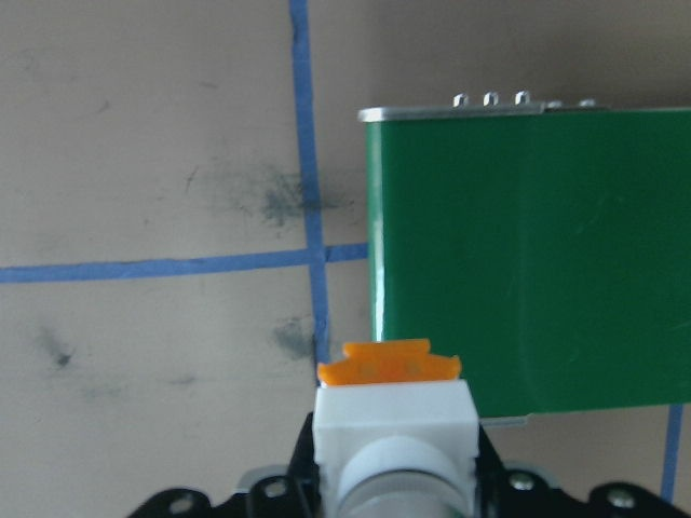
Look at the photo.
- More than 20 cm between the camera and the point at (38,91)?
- yes
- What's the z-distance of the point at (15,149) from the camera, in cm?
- 28.7 cm
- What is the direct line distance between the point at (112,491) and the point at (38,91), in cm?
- 26.0 cm
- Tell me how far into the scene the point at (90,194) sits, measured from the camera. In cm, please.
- 29.5 cm
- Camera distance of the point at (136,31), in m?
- 0.276 m
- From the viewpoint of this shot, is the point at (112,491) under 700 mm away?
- yes
